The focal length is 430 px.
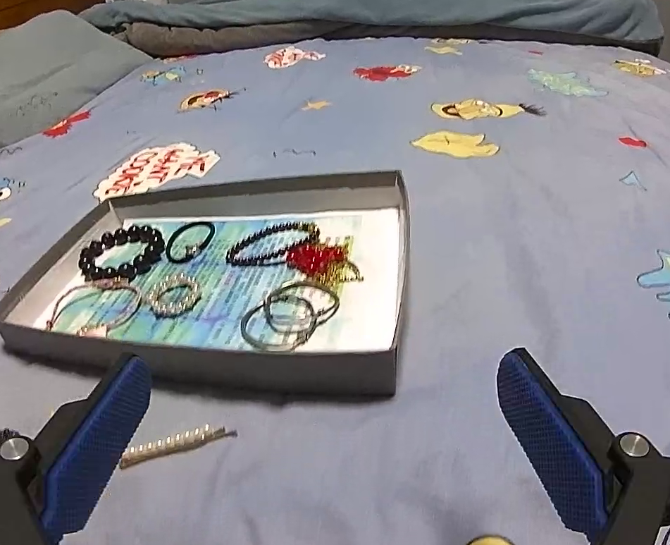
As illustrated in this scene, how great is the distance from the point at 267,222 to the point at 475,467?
26.3 centimetres

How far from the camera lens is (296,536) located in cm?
15.9

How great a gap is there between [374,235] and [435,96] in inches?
15.36

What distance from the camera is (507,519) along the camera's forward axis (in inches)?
5.83

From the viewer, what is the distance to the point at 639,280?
24.4 centimetres

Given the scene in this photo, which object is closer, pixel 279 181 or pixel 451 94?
pixel 279 181

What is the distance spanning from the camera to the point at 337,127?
1.754 ft

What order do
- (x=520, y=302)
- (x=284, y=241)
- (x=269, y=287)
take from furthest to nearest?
(x=284, y=241), (x=269, y=287), (x=520, y=302)

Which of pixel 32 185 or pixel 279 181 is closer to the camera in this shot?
pixel 279 181

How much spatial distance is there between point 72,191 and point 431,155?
0.448 metres

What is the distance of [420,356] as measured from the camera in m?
0.229

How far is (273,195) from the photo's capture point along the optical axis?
36.4cm

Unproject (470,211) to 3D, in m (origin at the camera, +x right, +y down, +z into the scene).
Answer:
(0.111, -0.049, 0.340)

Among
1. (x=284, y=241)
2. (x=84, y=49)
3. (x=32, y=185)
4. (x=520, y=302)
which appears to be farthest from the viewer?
(x=84, y=49)

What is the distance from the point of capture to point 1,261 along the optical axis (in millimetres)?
369

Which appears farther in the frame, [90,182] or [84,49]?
[84,49]

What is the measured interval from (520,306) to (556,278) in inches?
1.56

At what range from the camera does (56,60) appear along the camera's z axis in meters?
0.881

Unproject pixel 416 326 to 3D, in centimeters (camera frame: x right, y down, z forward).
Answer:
(4.7, 3.2, 24.8)

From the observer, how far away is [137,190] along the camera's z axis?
18.14 inches

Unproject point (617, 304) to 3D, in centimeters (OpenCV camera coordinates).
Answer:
(17.9, 2.4, 23.2)

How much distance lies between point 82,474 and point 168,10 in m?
1.458

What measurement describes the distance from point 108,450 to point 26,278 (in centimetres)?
29.4
